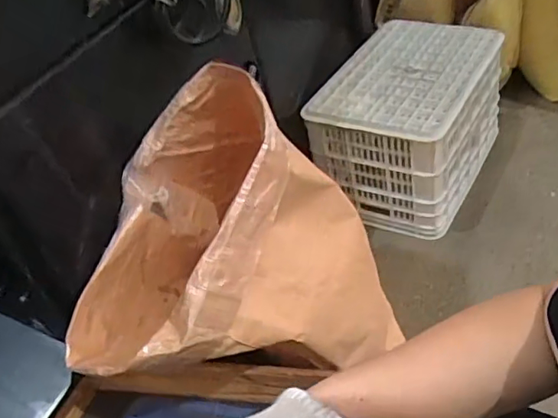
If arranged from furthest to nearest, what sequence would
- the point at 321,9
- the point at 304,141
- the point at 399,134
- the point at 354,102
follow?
the point at 321,9, the point at 304,141, the point at 354,102, the point at 399,134

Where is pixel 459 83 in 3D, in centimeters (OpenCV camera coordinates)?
(41.4, -28.3, 117.4)

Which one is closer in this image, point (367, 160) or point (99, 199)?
point (99, 199)

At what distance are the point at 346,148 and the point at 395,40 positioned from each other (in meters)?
0.365

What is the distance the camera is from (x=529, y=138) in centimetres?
142.1

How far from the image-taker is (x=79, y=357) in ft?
2.294

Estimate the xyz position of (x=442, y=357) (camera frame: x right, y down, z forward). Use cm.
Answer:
(12.4, 11.1, 37.3)

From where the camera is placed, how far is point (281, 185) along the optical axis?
64.9cm

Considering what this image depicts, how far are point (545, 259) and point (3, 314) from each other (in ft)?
3.382

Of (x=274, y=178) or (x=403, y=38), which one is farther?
(x=403, y=38)

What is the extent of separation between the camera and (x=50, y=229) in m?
0.690

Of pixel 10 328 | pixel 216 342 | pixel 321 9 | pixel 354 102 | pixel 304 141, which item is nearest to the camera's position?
pixel 216 342

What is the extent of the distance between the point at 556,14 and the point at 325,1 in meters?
0.639

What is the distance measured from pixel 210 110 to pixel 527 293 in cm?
50.4

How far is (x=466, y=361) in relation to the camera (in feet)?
1.213

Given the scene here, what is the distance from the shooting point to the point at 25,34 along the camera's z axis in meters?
0.686

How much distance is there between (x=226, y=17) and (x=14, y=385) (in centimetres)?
63.2

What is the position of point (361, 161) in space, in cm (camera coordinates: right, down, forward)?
(19.9, -10.7, 122.4)

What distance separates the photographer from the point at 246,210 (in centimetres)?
62.8

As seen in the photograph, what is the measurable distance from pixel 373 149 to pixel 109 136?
0.612 meters

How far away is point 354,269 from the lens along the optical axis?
0.774 metres

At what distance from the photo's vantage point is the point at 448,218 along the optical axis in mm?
1259

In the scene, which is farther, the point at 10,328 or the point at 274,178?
the point at 10,328
